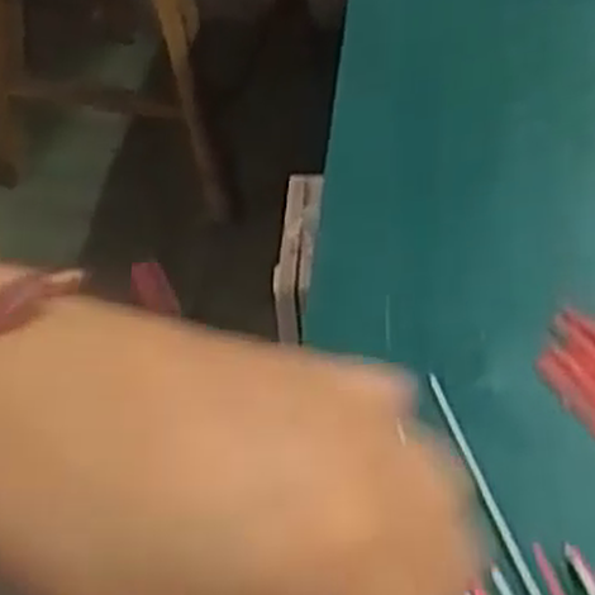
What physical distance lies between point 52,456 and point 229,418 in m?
0.037

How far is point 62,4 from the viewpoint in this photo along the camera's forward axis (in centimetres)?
175.9

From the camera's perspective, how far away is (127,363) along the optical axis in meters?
0.228

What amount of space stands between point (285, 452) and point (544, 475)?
0.173 m

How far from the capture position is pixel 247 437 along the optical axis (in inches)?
8.62

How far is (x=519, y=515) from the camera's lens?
35.4 cm

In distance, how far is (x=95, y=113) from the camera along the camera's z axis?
4.538 feet

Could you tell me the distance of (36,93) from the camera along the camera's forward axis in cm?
137.8

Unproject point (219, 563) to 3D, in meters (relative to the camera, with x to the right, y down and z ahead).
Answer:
(-0.016, 0.053, 0.216)

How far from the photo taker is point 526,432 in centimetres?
37.8

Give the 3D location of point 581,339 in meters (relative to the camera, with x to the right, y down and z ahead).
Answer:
(0.109, 0.015, 0.400)

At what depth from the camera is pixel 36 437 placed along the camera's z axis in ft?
0.697

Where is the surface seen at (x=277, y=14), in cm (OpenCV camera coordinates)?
(-3.1, -44.7, 154.5)

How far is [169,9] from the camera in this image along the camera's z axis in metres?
1.204
